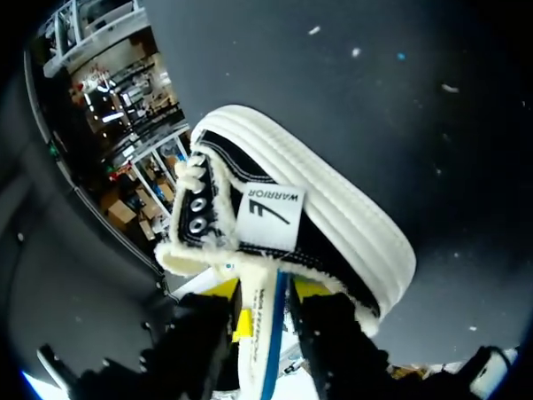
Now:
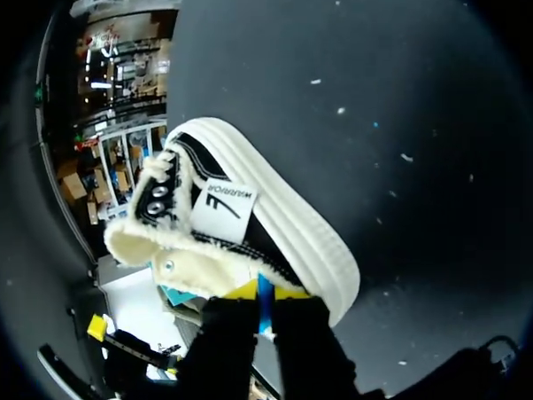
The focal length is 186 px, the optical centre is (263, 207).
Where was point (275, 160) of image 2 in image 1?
[305, 127]
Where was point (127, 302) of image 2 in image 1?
hidden
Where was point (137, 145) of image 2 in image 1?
[171, 155]
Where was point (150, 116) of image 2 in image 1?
[173, 125]
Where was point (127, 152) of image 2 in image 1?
[164, 165]
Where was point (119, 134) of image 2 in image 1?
[149, 151]
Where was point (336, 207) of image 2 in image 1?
[385, 164]
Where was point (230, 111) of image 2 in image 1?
[242, 92]
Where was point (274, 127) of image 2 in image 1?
[291, 93]
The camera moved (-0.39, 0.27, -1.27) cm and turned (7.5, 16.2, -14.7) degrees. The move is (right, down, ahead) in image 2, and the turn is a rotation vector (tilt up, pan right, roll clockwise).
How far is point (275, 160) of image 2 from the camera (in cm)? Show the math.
In image 1: (305, 127)
Lens distortion: too large to triangulate
Estimated depth ≈ 13.0 cm
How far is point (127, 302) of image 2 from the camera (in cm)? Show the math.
In image 1: hidden, so can't triangulate
Estimated depth ≈ 258.5 cm
